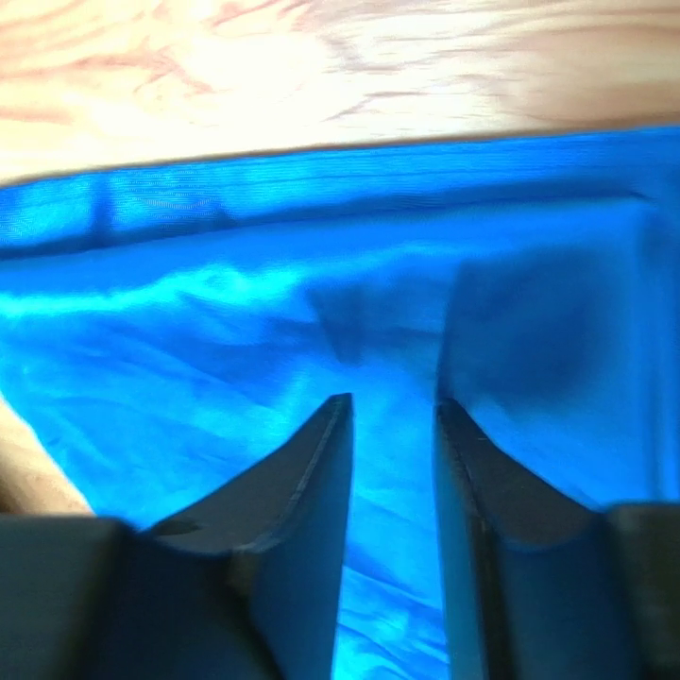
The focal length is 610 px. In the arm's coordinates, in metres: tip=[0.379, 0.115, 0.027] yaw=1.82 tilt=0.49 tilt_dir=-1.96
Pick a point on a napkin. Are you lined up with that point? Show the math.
Napkin: pixel (222, 327)
Where the gripper would land: (403, 387)
Error right in the picture ≈ -0.053 m
Error up in the picture ≈ 0.008 m
Picture right, in the arm's axes = (cos(yaw), sin(yaw)) = (cos(1.82), sin(1.82)) = (-0.247, 0.969)
Picture up, in the arm's axes = (-sin(yaw), cos(yaw)) = (-0.969, -0.247)
Move = error right × picture right + error up × picture up = -0.053 × (-0.247, 0.969) + 0.008 × (-0.969, -0.247) = (0.005, -0.053) m
Goal = tip + move = (0.379, 0.115) + (0.005, -0.053) = (0.384, 0.062) m
Distance to move = √(0.005² + (-0.053)²) = 0.053 m
Lined up (within 0.02 m)? 0.053 ≥ 0.02, so no
